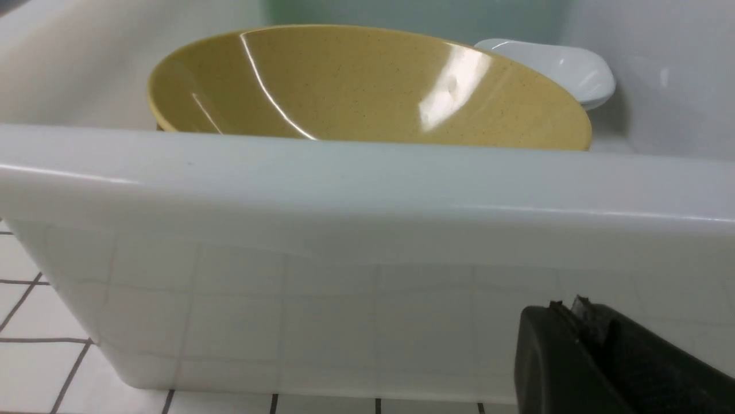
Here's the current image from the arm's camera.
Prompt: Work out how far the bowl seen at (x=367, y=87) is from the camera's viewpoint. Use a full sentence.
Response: The camera depth at the bowl seen at (x=367, y=87) is 36.7 centimetres.

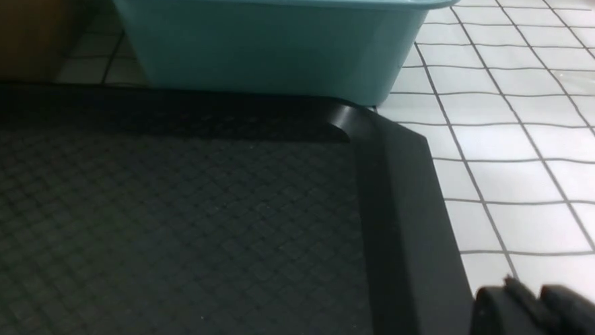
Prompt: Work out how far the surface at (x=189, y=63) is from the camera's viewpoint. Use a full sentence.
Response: The camera depth at the surface at (x=189, y=63) is 40.3 centimetres.

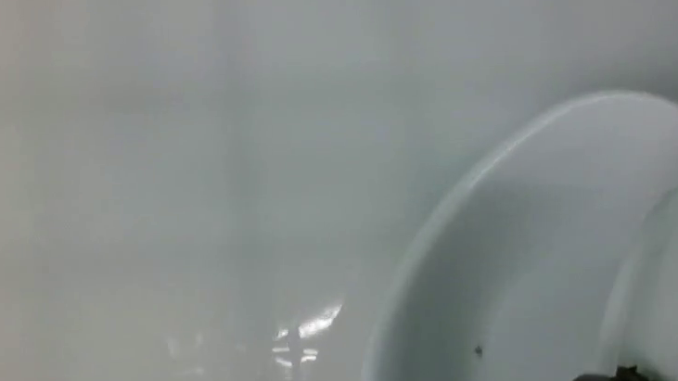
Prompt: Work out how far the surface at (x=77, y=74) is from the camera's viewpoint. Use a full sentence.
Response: The camera depth at the surface at (x=77, y=74) is 22.4 centimetres.

